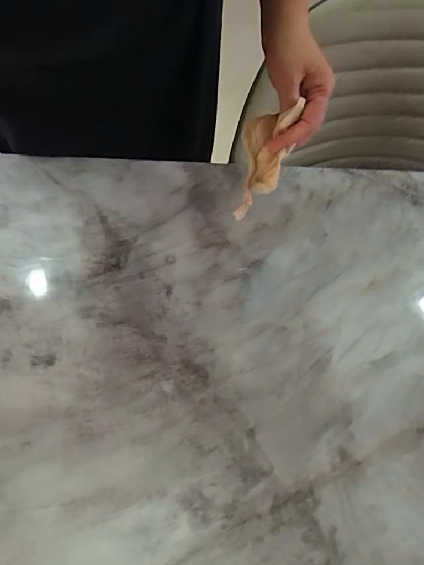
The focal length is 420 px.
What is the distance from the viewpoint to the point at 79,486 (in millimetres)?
421

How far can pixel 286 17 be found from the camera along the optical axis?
419 millimetres

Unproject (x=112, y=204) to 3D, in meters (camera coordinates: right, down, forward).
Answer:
(-0.140, -0.109, 0.583)

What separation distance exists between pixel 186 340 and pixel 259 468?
0.162 m

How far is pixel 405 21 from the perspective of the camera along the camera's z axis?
2.165 ft

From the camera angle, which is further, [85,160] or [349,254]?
[85,160]

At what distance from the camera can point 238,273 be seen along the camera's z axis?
0.541 meters

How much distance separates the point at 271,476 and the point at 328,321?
19.0 cm

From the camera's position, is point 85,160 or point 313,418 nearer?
point 313,418

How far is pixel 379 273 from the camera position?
54.3cm

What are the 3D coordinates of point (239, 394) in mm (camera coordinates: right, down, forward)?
(31, 128, 472)

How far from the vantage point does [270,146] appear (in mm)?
461

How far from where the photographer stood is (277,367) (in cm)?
48.8

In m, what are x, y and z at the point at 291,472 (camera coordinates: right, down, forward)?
(0.084, 0.201, 0.440)

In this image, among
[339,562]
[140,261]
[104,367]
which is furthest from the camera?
[140,261]

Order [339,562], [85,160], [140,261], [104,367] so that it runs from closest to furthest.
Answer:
[339,562], [104,367], [140,261], [85,160]

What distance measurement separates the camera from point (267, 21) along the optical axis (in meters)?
0.444

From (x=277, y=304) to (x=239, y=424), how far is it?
15.3 centimetres

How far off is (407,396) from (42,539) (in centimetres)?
41.4

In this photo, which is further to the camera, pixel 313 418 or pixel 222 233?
pixel 222 233

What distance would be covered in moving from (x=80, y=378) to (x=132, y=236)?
193mm

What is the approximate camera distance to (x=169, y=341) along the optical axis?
1.631ft

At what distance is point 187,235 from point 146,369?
7.43 inches
